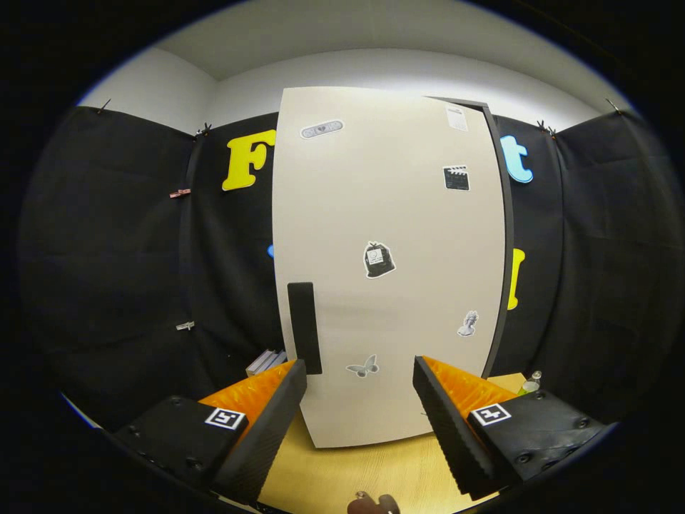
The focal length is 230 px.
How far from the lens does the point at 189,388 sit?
0.742 m

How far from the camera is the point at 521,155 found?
0.735 meters

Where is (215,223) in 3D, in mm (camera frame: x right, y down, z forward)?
(-515, -158, 845)

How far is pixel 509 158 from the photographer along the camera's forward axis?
75.0 centimetres

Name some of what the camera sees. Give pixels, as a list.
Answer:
- door (387, 271)
- table (352, 471)

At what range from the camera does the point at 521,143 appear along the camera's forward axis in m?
0.727

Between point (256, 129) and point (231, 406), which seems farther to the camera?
point (256, 129)

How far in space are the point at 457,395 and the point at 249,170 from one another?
0.962 m

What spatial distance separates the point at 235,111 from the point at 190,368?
4.589 ft

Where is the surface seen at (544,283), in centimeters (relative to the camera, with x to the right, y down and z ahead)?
(93.0, 12.7, 78.1)

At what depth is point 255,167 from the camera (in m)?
0.807

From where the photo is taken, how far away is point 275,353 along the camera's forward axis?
0.673 meters

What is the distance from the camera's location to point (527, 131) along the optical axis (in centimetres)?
70.8

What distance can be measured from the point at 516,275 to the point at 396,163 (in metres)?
0.883

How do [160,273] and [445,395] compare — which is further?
[160,273]

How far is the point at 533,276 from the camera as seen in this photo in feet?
2.596

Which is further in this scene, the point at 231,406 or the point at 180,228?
the point at 180,228

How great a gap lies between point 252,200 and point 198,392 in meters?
1.056
